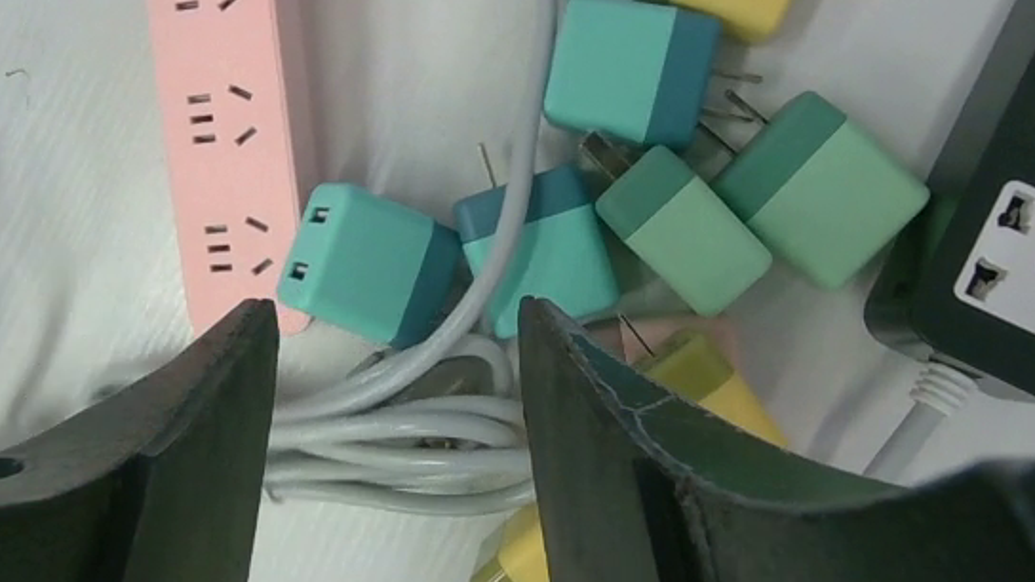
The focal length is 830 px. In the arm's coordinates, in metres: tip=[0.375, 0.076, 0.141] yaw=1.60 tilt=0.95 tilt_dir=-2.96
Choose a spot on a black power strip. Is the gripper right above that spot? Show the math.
Black power strip: pixel (1020, 282)
Spot straight below the gripper: (465, 293)
Error right in the picture ≈ 0.142 m
Error up in the picture ≈ 0.004 m
Picture right, in the arm's axes = (cos(yaw), sin(yaw)) = (cos(1.60), sin(1.60)) = (-0.029, 1.000)
Picture up, in the arm's axes = (-sin(yaw), cos(yaw)) = (-1.000, -0.029)
Move = error right · picture right + error up · picture up = 0.142 · (-0.029, 1.000) + 0.004 · (-1.000, -0.029) = (-0.008, 0.142) m
Target = tip + move = (0.375, 0.076) + (-0.008, 0.142) = (0.367, 0.218) m
Length of the move = √((-0.008)² + 0.142²) = 0.142 m
Lined up (within 0.02 m)? 0.142 ≥ 0.02, so no
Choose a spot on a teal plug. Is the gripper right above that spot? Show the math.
Teal plug: pixel (370, 269)
Spot straight below the gripper: (465, 293)
Error right in the picture ≈ -0.027 m
Error up in the picture ≈ 0.007 m
Picture right, in the arm's axes = (cos(yaw), sin(yaw)) = (cos(1.60), sin(1.60)) = (-0.029, 1.000)
Picture up, in the arm's axes = (-sin(yaw), cos(yaw)) = (-1.000, -0.029)
Move = error right · picture right + error up · picture up = -0.027 · (-0.029, 1.000) + 0.007 · (-1.000, -0.029) = (-0.006, -0.027) m
Target = tip + move = (0.375, 0.076) + (-0.006, -0.027) = (0.369, 0.049) m
Length of the move = √((-0.006)² + (-0.027)²) = 0.028 m
Lined up (within 0.02 m)? 0.028 ≥ 0.02, so no
